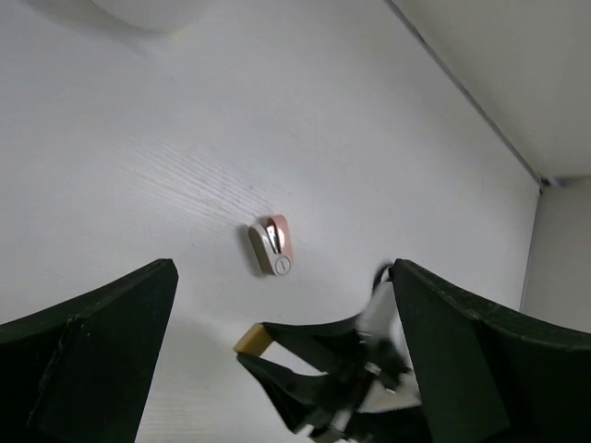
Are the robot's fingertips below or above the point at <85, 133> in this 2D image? below
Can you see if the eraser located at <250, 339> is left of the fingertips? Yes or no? yes
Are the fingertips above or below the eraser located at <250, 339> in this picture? above
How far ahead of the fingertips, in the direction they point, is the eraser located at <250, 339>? 0.043 m
